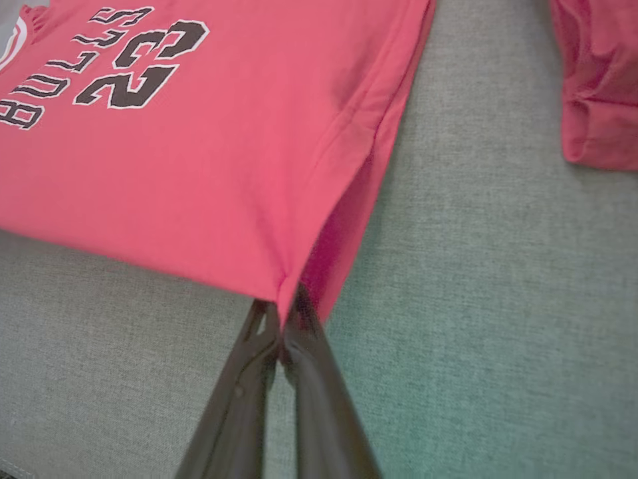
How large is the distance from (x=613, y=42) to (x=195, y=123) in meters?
0.180

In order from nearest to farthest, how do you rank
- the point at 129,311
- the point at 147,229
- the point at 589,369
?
the point at 589,369 → the point at 147,229 → the point at 129,311

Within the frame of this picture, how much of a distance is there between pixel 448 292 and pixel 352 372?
52 mm

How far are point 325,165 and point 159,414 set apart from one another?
0.479 feet

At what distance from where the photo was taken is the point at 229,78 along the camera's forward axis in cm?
19.3

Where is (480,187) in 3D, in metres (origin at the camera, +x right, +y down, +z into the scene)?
(0.069, -0.022, 0.152)

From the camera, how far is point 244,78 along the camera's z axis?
19.1 cm

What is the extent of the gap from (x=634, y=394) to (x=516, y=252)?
0.204ft

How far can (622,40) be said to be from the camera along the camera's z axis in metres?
0.125

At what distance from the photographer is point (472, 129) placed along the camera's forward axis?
0.532 feet

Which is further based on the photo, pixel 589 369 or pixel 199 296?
pixel 199 296

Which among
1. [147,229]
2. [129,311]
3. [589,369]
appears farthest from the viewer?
[129,311]

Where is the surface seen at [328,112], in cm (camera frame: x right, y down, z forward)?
(0.4, -6.2, 16.7)

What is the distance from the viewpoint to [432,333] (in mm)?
137

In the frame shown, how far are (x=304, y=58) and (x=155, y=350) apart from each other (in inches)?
6.97

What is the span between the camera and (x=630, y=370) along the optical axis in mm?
121

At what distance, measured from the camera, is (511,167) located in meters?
0.153

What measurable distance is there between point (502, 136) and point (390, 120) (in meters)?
0.049

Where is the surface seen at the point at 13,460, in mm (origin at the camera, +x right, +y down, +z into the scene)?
(-184, 133, 160)

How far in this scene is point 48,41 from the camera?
271 millimetres

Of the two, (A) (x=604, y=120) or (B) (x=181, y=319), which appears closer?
(A) (x=604, y=120)

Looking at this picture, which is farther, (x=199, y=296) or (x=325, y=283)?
(x=199, y=296)

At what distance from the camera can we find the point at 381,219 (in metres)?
0.155
